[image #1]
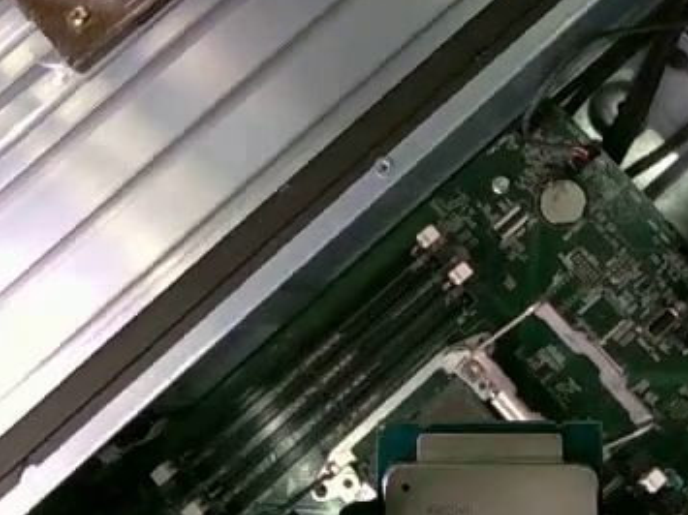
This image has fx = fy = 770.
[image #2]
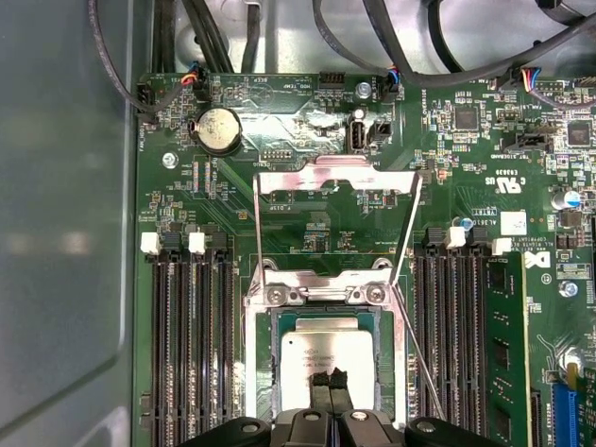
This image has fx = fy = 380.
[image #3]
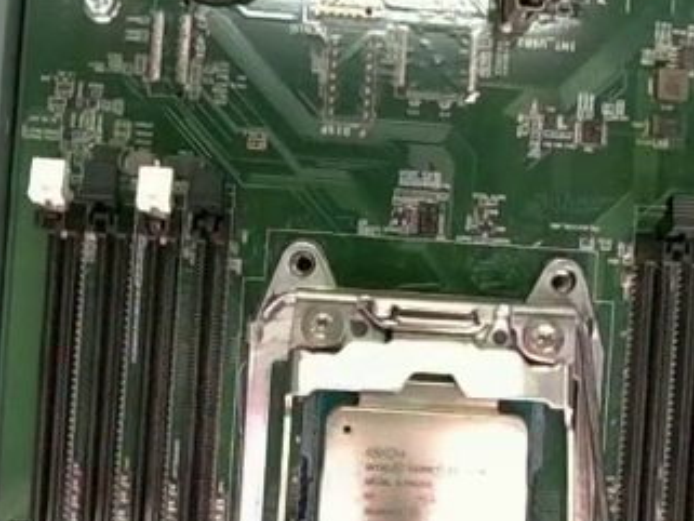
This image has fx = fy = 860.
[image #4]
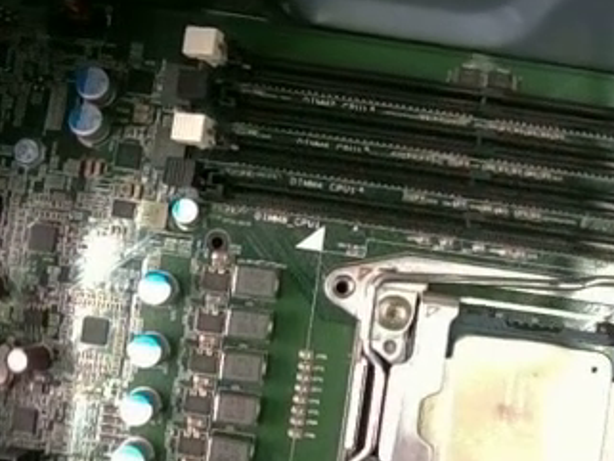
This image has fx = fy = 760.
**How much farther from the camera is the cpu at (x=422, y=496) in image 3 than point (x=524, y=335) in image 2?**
27 mm.

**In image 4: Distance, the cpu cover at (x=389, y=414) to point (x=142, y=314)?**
65 mm.

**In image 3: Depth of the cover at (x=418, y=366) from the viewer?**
177 mm.

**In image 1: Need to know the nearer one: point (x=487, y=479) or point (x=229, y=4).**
Point (x=487, y=479).

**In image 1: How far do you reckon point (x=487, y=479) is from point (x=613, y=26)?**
238 mm.

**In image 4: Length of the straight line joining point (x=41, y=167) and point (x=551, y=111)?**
127 mm.

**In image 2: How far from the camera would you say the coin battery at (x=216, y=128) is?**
177 mm.

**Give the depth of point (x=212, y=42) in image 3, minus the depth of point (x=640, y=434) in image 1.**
-138 mm.

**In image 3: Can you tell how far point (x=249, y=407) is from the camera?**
180 mm.

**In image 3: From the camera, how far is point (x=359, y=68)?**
184 mm.

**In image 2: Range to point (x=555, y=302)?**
182 mm.

